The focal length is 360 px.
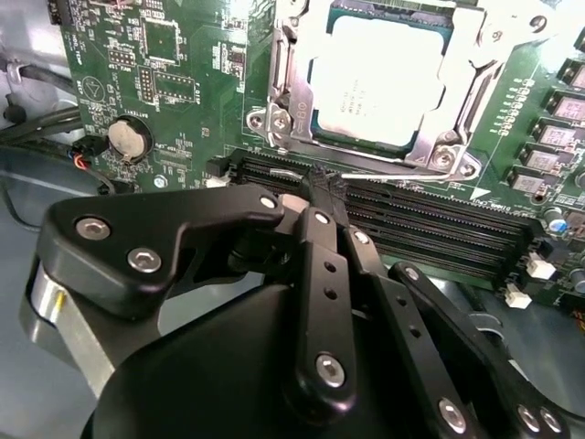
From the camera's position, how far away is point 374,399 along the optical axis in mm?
69

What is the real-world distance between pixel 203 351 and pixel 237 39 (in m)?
0.126

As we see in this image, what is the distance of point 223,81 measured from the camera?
6.20 inches

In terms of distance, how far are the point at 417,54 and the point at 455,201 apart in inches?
2.69

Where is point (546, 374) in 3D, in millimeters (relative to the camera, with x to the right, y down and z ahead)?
(109, 67, 153)

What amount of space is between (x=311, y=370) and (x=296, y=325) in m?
0.012

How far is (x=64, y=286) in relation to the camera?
0.069m

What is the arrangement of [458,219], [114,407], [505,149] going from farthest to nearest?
[458,219] > [505,149] > [114,407]

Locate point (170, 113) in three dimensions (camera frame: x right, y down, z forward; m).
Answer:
(-0.058, -0.050, 0.173)

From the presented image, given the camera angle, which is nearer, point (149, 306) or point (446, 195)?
point (149, 306)

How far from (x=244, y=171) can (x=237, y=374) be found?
0.124 m

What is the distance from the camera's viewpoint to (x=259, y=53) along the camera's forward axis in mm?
147

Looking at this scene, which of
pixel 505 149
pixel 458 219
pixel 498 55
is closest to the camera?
pixel 498 55

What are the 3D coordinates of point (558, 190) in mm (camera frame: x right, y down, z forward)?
(111, -11, 148)

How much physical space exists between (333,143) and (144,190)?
11.5 centimetres

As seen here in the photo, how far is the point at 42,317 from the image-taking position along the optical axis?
7.5cm

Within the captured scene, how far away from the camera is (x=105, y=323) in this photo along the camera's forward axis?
0.067m

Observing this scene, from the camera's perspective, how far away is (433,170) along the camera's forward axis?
154 mm

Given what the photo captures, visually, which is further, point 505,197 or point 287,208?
point 505,197

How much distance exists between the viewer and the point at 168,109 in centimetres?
17.2

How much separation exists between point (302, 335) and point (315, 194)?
0.259ft

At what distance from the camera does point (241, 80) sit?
0.509ft
